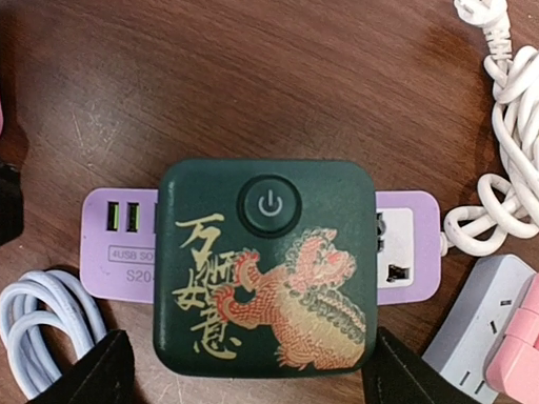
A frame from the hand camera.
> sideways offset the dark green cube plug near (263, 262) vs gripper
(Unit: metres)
0.003 m right
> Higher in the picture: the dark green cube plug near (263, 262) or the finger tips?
the dark green cube plug near (263, 262)
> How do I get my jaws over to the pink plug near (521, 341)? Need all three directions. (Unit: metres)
0.127 m right / 0.035 m down / 0.009 m forward
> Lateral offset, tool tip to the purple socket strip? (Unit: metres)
0.055 m left
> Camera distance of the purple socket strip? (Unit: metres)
0.143 m
